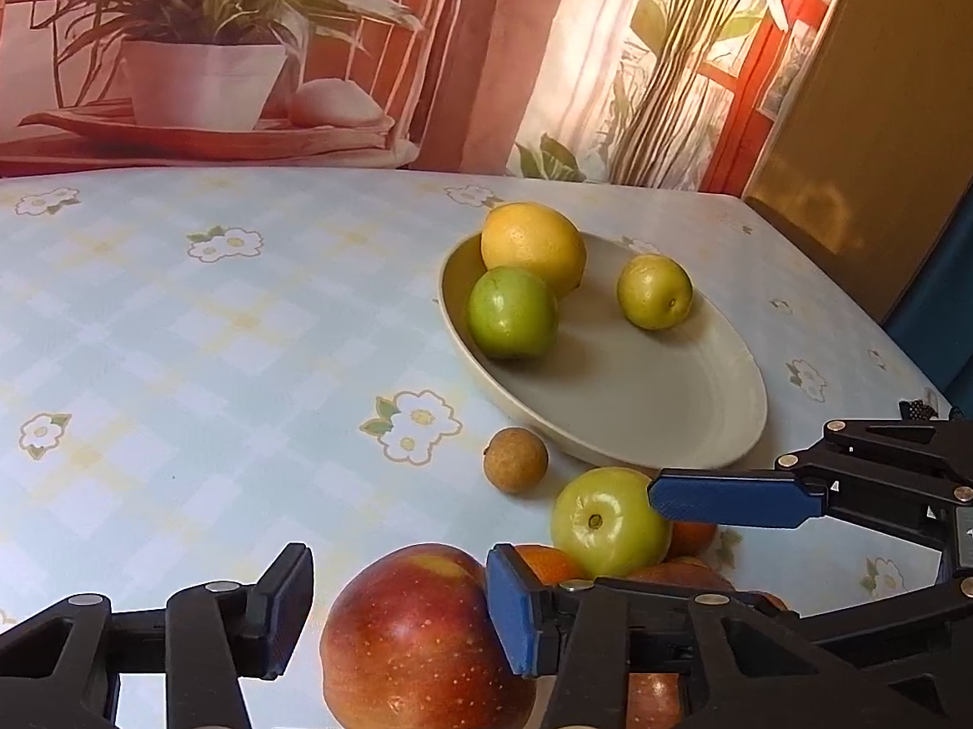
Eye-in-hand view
[request] In standard image coordinates, where y grows downward, which of the small brown fruit at pixel <515, 462> or the yellow lemon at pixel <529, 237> has the larger y value?
A. the yellow lemon
B. the small brown fruit
[reply] B.
[request] Cropping slivers off the image's lower edge, which object is lost sooner, the small brown fruit at pixel <515, 462> or the yellow lemon?
A. the yellow lemon
B. the small brown fruit
[reply] B.
